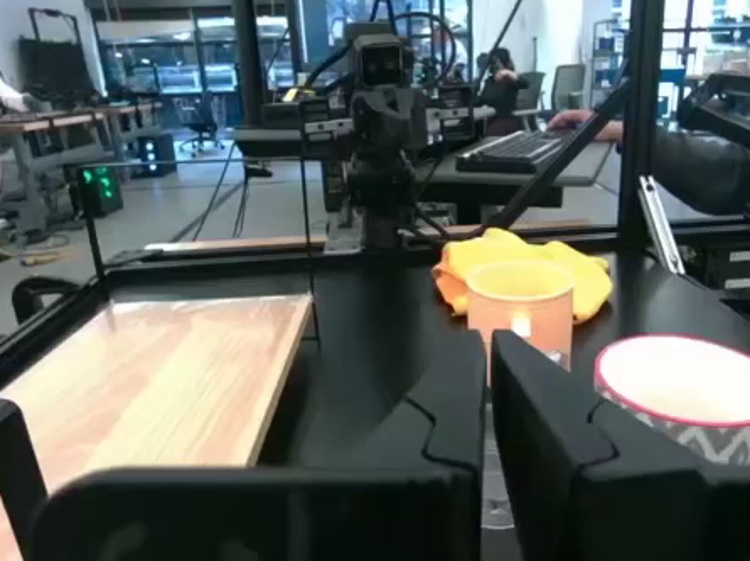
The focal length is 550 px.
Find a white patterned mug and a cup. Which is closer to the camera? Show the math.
White patterned mug: pixel (693, 386), depth ≈ 25.9 cm
Cup: pixel (528, 280), depth ≈ 46.3 cm
Comparison: 25.9 < 46.3
Answer: white patterned mug
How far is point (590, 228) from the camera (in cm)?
85.6
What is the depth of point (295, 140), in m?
1.173
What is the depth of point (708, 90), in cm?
99.3
